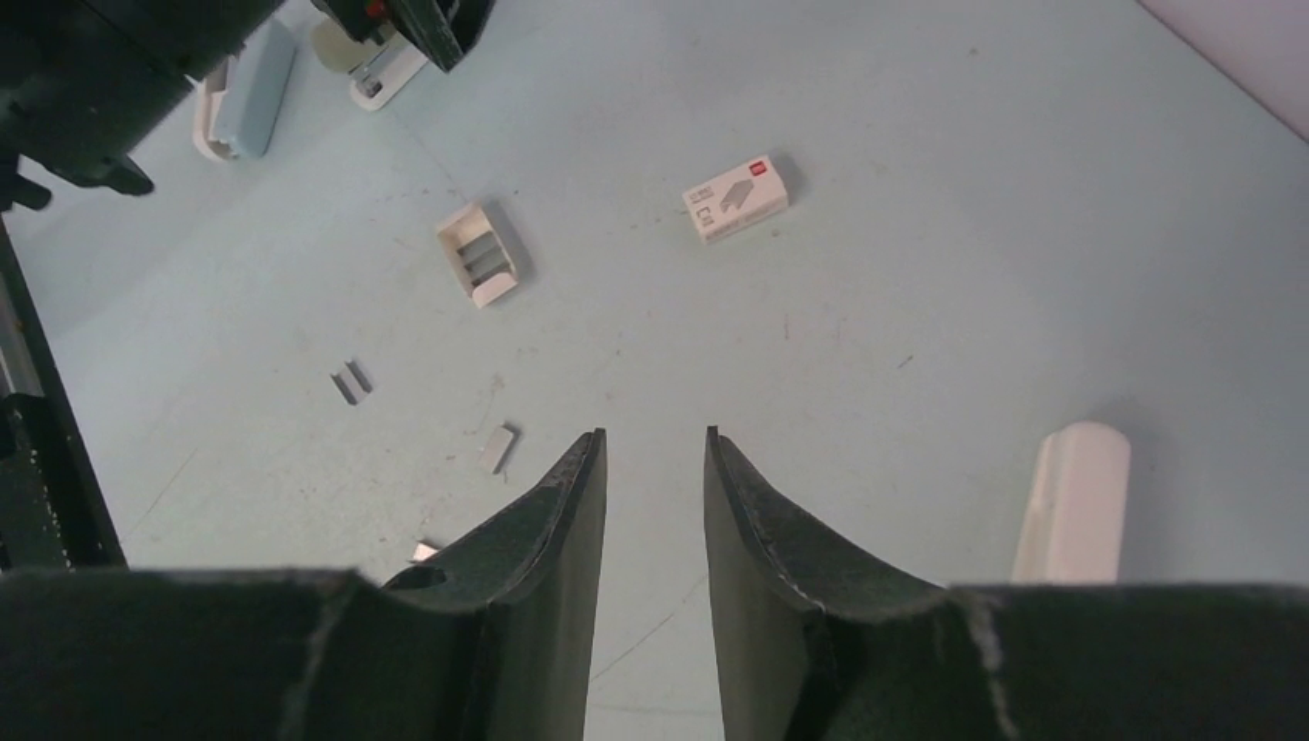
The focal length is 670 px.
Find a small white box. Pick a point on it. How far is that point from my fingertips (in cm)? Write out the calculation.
Where the fingertips would meet: at (653, 446), depth ≈ 14.9 cm
Small white box: at (743, 196), depth ≈ 38.0 cm
Forward = object depth - fingertip depth = 38.0 - 14.9 = 23.1 cm
Right of the fingertips ≈ 4.9 cm
Down from the fingertips ≈ -11.6 cm
Total distance = √(forward² + right² + down²) = √(23.1² + 4.9² + (-11.6)²) = 26.3 cm
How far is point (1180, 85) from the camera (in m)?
0.366
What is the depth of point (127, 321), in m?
0.466
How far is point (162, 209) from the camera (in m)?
0.483
